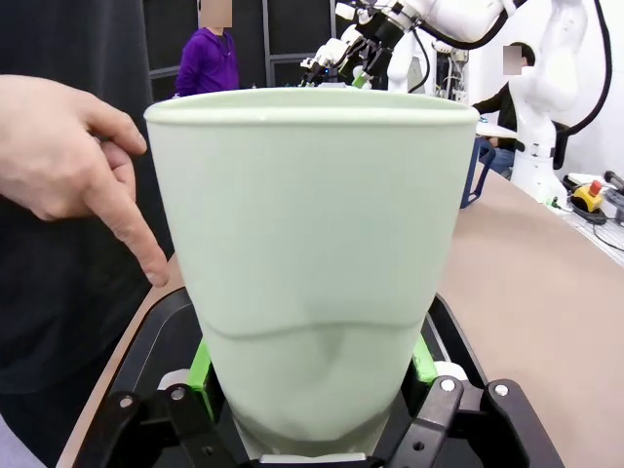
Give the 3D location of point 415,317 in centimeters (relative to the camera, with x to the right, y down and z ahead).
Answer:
(2.7, 2.0, 8.8)

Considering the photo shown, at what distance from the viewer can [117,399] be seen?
0.09 meters

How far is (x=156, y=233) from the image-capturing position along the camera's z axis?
421 mm

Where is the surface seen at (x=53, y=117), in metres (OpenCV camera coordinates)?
(-0.145, -0.069, 0.152)

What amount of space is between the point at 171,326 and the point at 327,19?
4384 mm

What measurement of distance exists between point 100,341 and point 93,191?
0.684 ft

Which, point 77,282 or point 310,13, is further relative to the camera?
point 310,13

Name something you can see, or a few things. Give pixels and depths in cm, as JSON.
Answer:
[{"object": "tumbler", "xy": [313, 263], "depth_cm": 6.8}]

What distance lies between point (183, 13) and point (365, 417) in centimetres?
479.7

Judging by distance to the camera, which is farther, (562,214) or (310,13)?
(310,13)

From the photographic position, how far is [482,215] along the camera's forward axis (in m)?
0.49

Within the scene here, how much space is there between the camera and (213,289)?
7.8cm

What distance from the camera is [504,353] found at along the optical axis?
24.4 centimetres

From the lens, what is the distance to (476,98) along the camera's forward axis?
3.49 meters

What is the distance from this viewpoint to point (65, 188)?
15.8 centimetres

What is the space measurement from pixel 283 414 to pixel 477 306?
0.865 feet

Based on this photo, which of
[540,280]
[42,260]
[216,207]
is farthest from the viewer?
[540,280]

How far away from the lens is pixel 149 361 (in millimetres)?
250
